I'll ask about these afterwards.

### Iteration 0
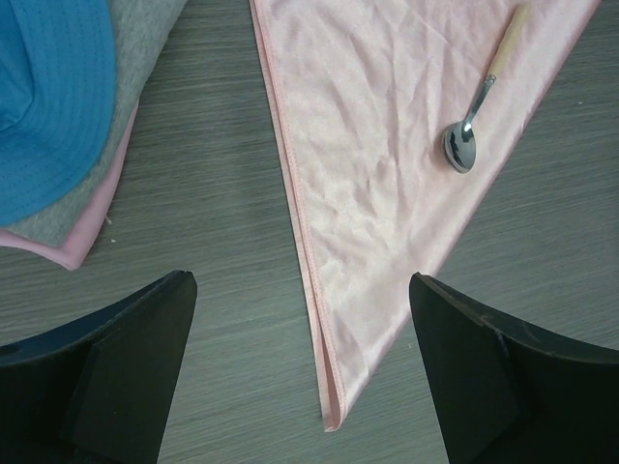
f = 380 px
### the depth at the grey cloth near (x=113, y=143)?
The grey cloth near (x=113, y=143) sits about 252 millimeters away.


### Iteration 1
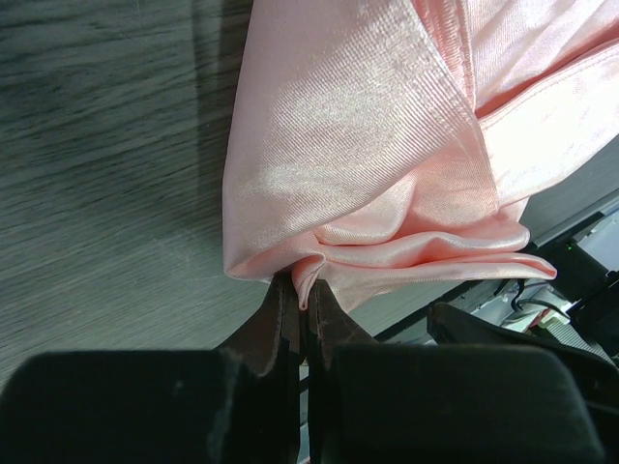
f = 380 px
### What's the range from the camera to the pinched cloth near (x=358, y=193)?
About 123 millimeters from the camera.

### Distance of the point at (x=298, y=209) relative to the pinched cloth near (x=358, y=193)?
roughly 21 millimeters

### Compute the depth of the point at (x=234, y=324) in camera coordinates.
Somewhere near 176 millimeters.

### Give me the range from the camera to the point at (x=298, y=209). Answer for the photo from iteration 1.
Close to 118 millimeters.


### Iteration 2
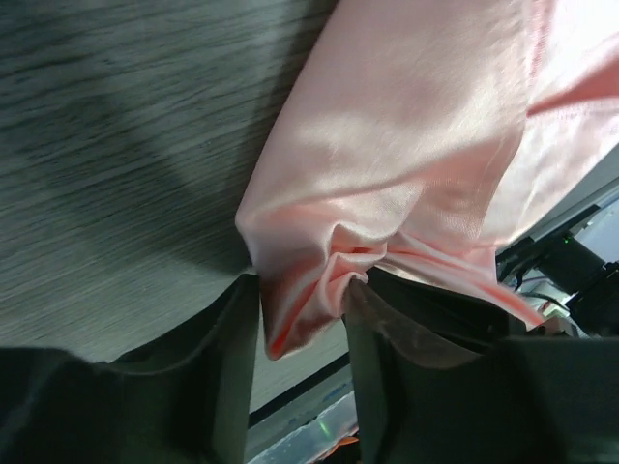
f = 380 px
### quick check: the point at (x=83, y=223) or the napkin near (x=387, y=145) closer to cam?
The point at (x=83, y=223), I think.


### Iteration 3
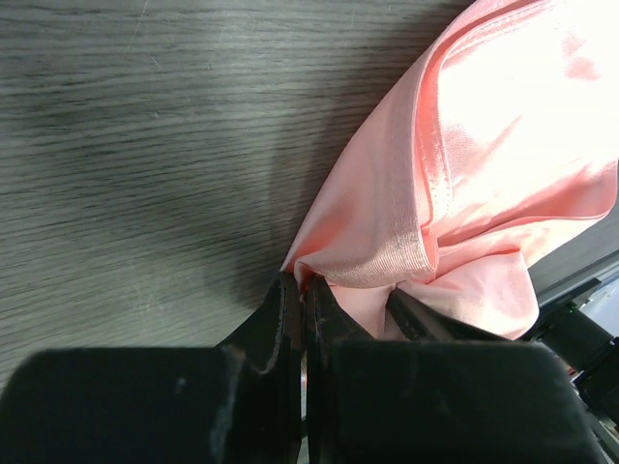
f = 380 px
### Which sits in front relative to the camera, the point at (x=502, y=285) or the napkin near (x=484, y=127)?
The napkin near (x=484, y=127) is nearer the lens.

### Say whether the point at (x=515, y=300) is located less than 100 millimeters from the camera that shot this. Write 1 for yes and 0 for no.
0

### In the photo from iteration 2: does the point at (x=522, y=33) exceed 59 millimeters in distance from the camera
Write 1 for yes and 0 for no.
1

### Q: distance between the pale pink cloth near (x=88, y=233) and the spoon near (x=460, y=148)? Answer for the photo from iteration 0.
~308 millimeters

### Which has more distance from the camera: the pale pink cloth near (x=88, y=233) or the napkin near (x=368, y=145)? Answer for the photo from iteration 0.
It would be the napkin.

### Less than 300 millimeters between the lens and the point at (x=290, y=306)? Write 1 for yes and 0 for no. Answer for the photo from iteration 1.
1

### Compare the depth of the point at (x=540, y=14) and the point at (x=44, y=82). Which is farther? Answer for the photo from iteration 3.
It's the point at (x=540, y=14).

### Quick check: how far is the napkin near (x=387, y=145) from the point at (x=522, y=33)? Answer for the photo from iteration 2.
roughly 61 millimeters

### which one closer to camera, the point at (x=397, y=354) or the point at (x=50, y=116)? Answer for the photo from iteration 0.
The point at (x=50, y=116) is closer.

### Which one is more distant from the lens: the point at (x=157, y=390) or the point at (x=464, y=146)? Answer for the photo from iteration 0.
The point at (x=464, y=146) is the more distant one.

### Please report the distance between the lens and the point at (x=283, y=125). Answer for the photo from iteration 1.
Its depth is about 97 millimeters.

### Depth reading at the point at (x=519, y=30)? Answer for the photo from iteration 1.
Somewhere near 132 millimeters.

